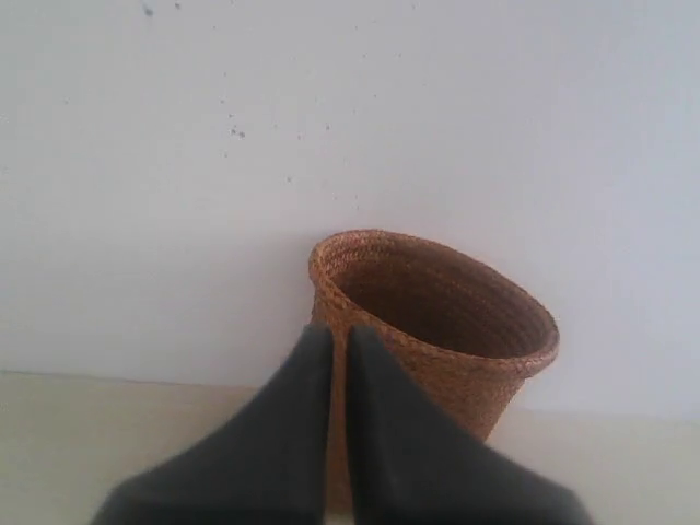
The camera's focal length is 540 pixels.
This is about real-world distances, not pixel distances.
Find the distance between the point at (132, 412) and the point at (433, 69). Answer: 49.7 cm
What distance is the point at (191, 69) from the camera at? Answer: 52.8 cm
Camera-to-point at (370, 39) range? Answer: 54.7 cm
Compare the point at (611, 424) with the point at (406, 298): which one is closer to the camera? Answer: the point at (406, 298)
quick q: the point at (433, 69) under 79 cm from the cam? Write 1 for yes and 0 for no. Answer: 1
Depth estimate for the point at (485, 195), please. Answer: 64.9 cm
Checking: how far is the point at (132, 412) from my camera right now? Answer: 60.0 cm
